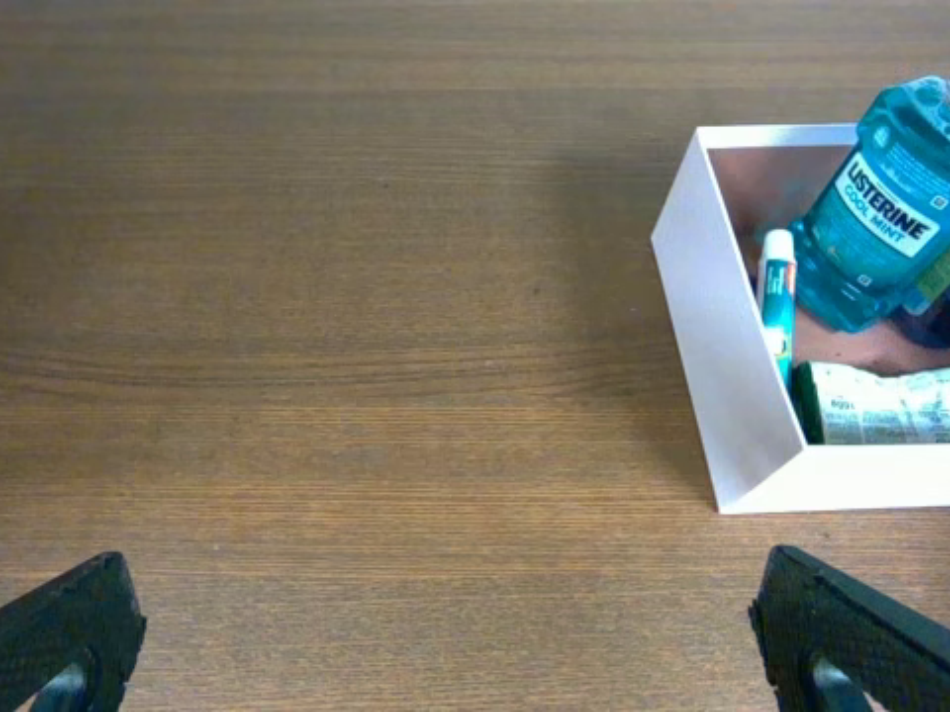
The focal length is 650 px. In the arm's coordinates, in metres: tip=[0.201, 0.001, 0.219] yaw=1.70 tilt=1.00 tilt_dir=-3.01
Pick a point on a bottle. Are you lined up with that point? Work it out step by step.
Bottle: pixel (937, 165)
Spot straight below the gripper: (448, 690)
Offset right in the picture ≈ 0.225 m
Offset up in the picture ≈ 0.208 m
Picture right, in the arm's axes = (cos(yaw), sin(yaw)) = (cos(1.70), sin(1.70)) = (-0.129, 0.992)
Picture up, in the arm's axes = (-sin(yaw), cos(yaw)) = (-0.992, -0.129)
Move = offset right × picture right + offset up × picture up = 0.225 × (-0.129, 0.992) + 0.208 × (-0.992, -0.129) = (-0.235, 0.196) m
New position = tip + move = (0.201, 0.001) + (-0.235, 0.196) = (-0.034, 0.197) m
Length of the move = √((-0.235)² + 0.196²) = 0.306 m
Lined up (within 0.02 m)? 0.306 ≥ 0.02, so no
